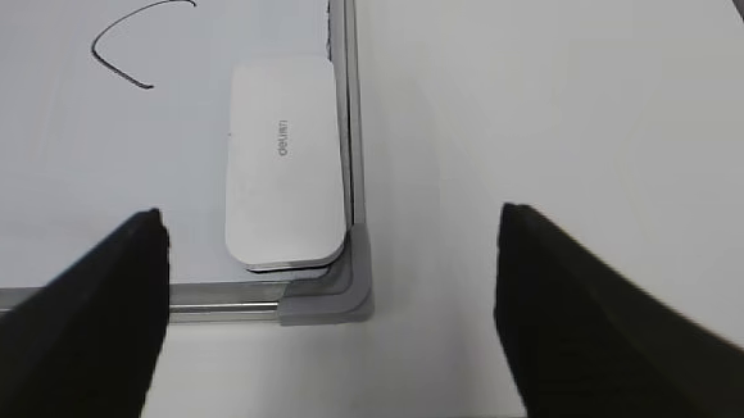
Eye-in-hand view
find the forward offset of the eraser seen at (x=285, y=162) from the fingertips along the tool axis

The fingertips would draw even with the eraser seen at (x=285, y=162) after a forward move of 20.1 centimeters.

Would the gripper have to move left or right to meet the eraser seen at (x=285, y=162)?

The eraser seen at (x=285, y=162) lies to the gripper's left.

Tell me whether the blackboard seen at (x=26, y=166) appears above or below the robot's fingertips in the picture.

In the picture, the blackboard seen at (x=26, y=166) is above the robot's fingertips.

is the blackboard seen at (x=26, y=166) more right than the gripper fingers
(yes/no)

no

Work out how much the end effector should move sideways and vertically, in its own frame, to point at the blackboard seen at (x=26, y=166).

The alignment correction needed for the blackboard seen at (x=26, y=166) in gripper coordinates is 17.5 centimeters to the left and 10.7 centimeters down.

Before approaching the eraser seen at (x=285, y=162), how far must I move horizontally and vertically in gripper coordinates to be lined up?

The in-plane displacement from the gripper axis to the eraser seen at (x=285, y=162) amounts to 2.1 centimeters to the left and 9.0 centimeters down.

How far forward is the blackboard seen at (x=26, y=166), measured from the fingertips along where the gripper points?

The along-axis distance from the fingertips to the blackboard seen at (x=26, y=166) works out to 23.3 centimeters.

